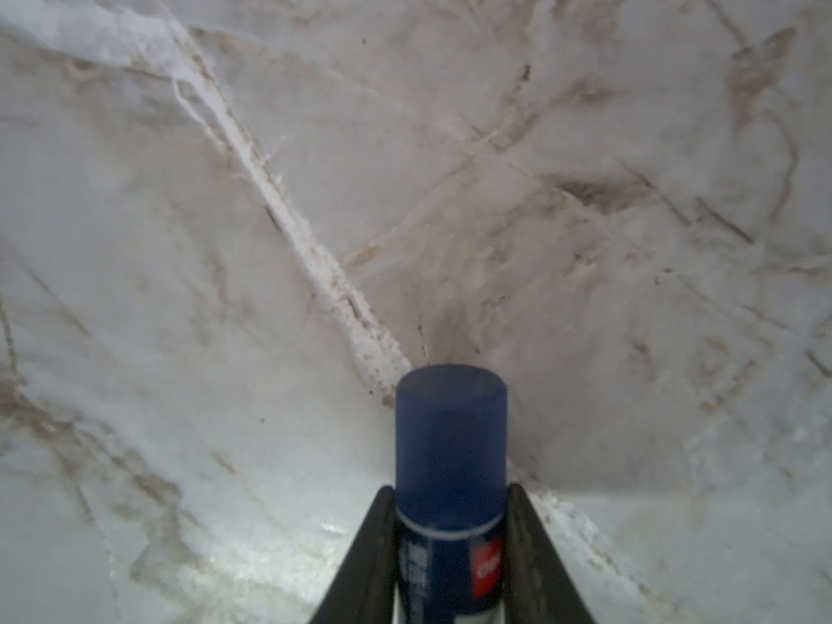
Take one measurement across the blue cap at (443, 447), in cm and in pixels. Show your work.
True size: about 2.2 cm
Edge pixels: (396, 447), (505, 447)
Size in the image = 505 - 396 = 109 px
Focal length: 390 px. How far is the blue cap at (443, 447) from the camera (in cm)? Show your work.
Depth = focal length * true size / size in the image = 390 * 2.2 / 109 = 7.9 cm
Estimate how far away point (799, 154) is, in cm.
9.2
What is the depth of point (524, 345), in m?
0.099
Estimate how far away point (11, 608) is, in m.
0.113
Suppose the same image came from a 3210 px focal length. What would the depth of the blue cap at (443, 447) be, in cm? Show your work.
Depth = focal length * true size / size in the image = 3210 * 2.2 / 109 = 64.8 cm
